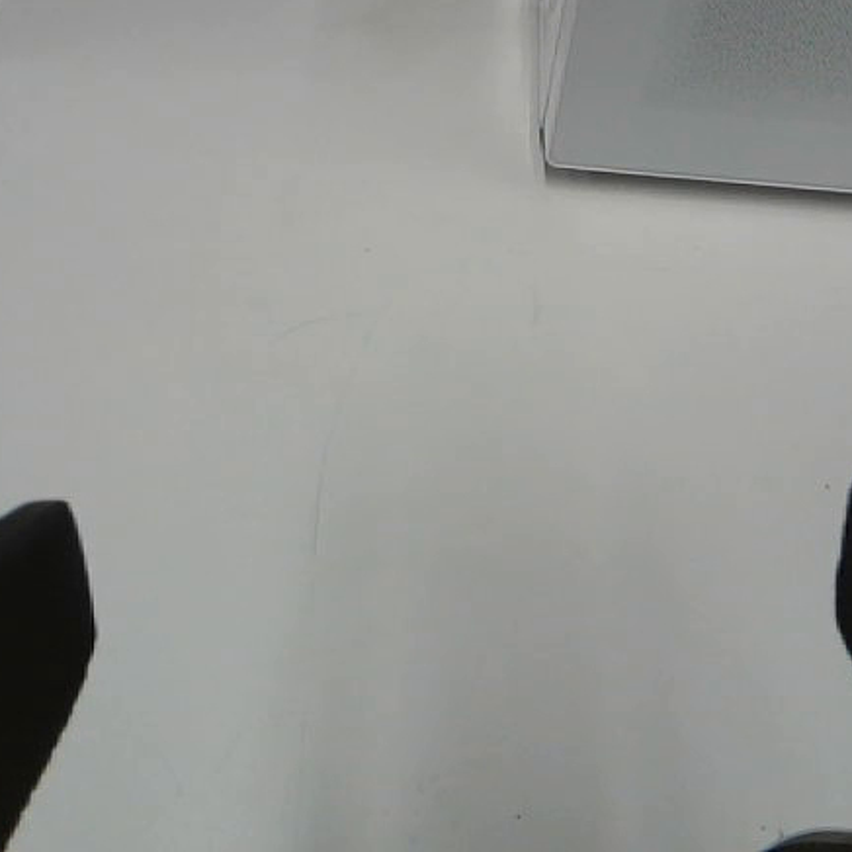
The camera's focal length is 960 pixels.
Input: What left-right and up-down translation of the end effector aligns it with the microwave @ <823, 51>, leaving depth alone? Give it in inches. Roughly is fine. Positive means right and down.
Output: 7, -1
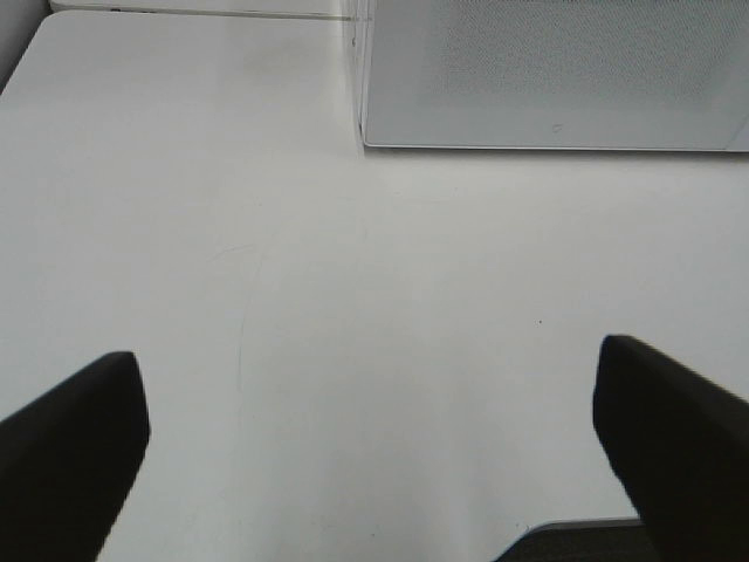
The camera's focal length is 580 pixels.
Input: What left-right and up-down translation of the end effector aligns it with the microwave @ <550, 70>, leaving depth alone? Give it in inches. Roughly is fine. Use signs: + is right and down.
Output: 6, -2
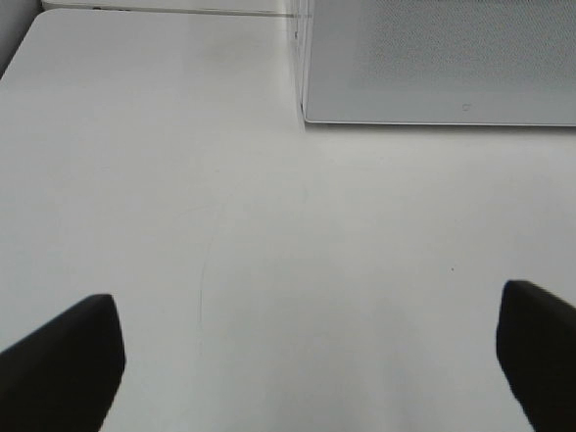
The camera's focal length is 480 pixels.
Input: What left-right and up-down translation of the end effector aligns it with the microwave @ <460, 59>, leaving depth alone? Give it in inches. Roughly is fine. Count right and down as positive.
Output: 6, -2
